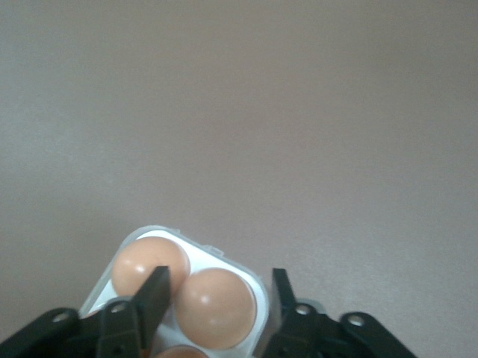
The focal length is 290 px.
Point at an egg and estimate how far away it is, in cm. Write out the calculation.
Position in the image: (216, 306)
Opposite edges: (175, 309), (255, 309)
Size in the image = 255 - 175 = 80 px
True size: about 4.3 cm
Depth = focal length * true size / size in the image = 290 * 4.3 / 80 = 15.6 cm
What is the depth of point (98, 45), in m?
0.315
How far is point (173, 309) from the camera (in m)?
0.157
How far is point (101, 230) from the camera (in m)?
0.227
